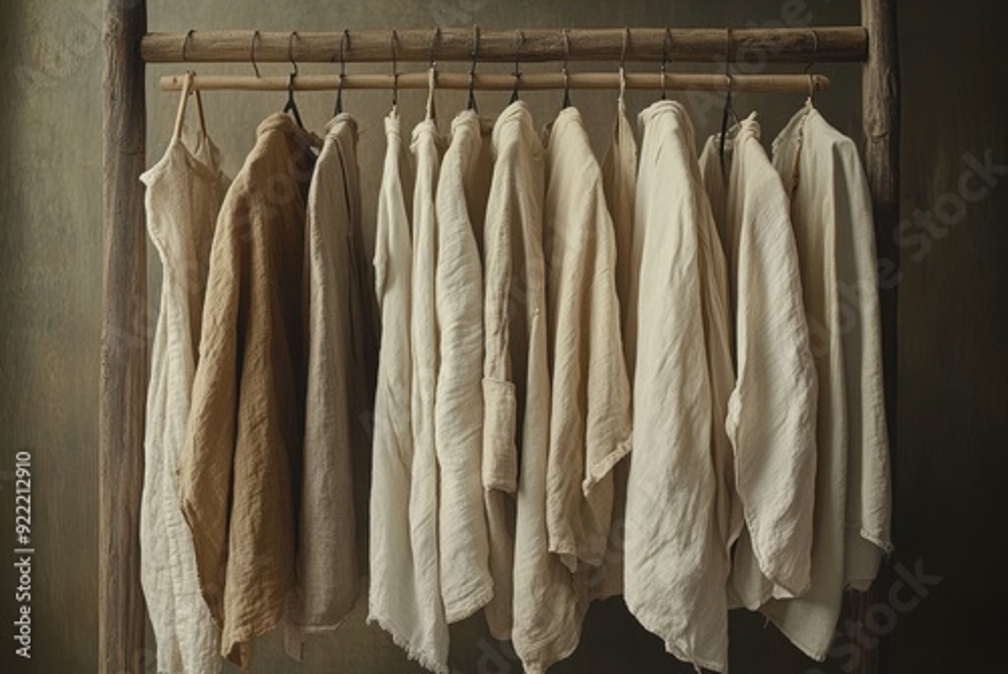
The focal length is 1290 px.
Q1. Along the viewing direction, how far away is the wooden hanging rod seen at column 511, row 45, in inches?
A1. about 79.6 inches

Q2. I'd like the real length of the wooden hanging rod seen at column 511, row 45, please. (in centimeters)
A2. about 113.7 centimeters

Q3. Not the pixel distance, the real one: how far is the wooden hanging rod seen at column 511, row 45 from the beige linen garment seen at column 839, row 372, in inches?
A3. about 28.1 inches

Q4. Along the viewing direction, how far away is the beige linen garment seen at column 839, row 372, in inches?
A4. about 75.4 inches

